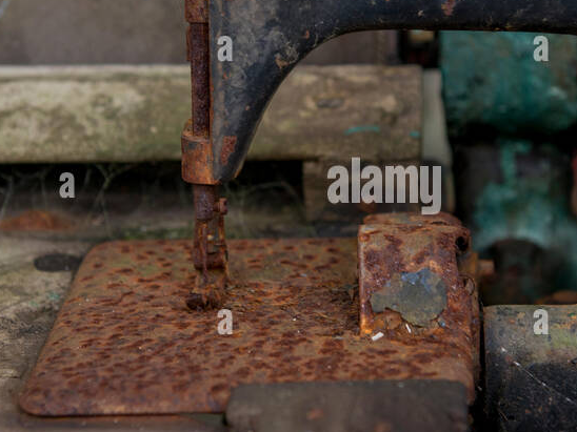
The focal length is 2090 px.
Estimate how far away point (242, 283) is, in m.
0.97
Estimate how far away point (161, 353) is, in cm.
89.9
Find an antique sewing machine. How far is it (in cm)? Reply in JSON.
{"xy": [417, 270], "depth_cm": 91.1}
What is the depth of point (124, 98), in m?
1.11
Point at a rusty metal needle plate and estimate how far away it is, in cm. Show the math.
Pixel: (261, 343)
Edges: (47, 338), (475, 319)
Size in pixels = √((475 − 47)² + (338 − 319)²) = 428 px
Real size ≈ 18.6 cm
Depth = focal length × real size ÷ size in pixels = 2090 × 18.6 ÷ 428 = 90.8 cm
